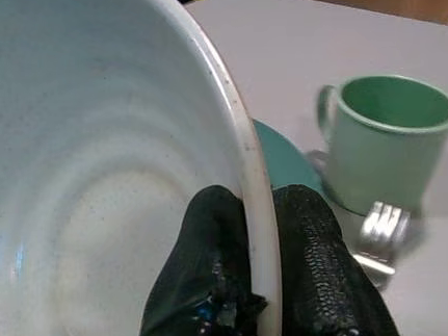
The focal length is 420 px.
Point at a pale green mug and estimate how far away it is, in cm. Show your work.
Location: (380, 162)
Edges: (385, 76), (395, 204)
Size in pixels = √((395 − 385)² + (204 − 76)²) = 128 px
Actual size ≈ 9.6 cm
Distance = focal length × actual size / size in pixels = 420 × 9.6 / 128 = 31.5 cm
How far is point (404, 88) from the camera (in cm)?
31.1
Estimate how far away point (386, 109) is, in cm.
32.4
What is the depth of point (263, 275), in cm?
6.3
